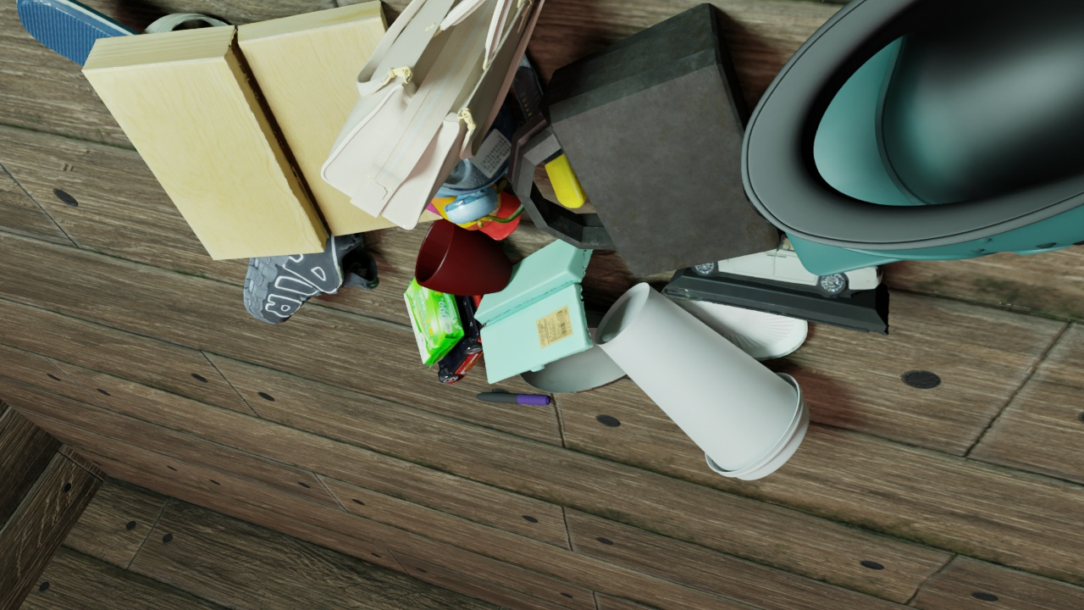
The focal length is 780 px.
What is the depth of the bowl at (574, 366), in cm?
91.1
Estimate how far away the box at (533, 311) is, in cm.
83.1
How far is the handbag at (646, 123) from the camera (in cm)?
62.8
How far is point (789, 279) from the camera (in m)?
0.656
